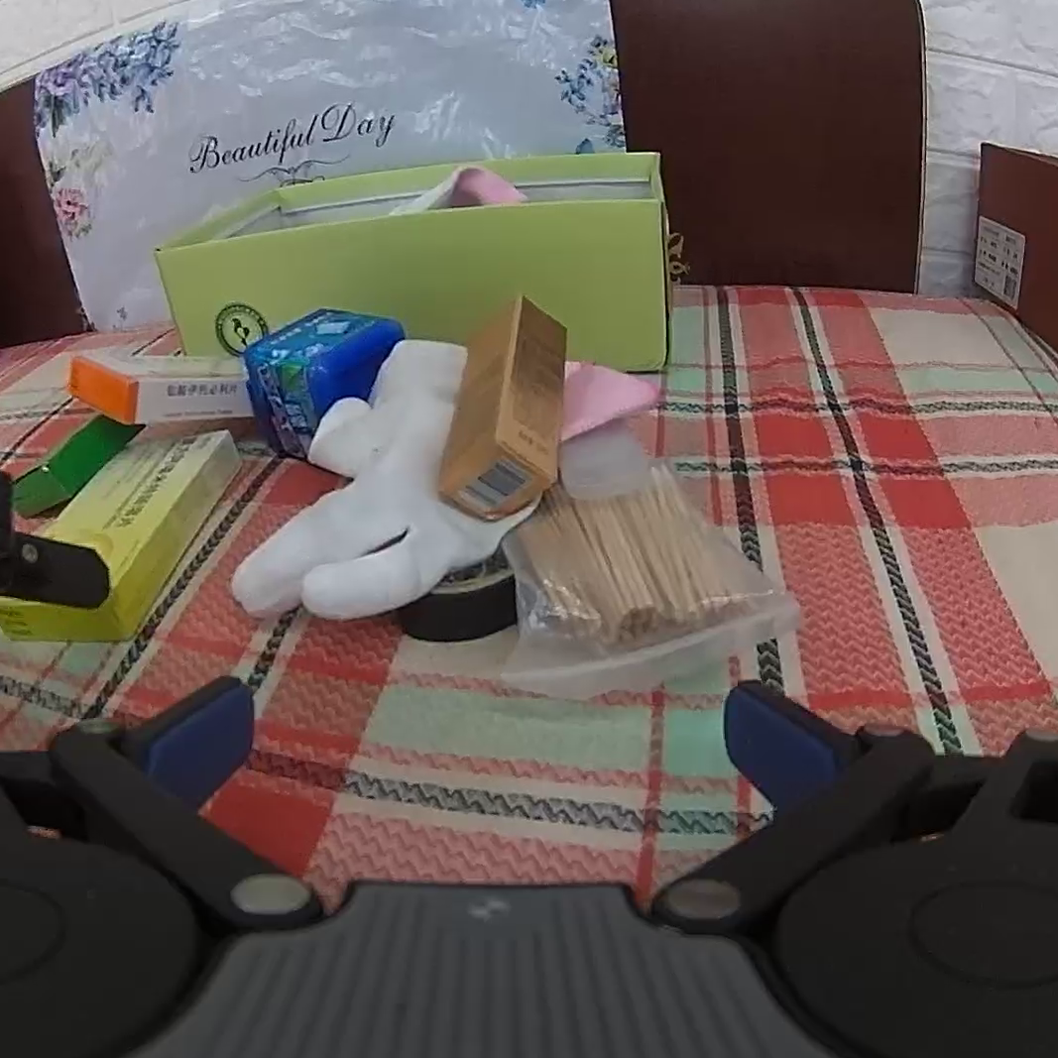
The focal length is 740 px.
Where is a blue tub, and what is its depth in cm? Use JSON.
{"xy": [316, 368], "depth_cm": 28.9}
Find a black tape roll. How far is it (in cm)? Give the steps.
Location: (465, 611)
Edges: (445, 579), (479, 639)
Size in pixels = √((479 - 445)² + (639 - 579)²) = 69 px
Actual size ≈ 2.2 cm
Distance from the camera = focal length · actual size / size in pixels = 740 · 2.2 / 69 = 23.6 cm
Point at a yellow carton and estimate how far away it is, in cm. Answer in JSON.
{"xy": [128, 536], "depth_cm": 25.5}
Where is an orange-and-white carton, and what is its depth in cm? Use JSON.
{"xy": [158, 393], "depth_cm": 28.6}
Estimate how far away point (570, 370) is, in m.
0.263
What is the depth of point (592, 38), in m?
0.405
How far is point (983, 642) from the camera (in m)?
0.192
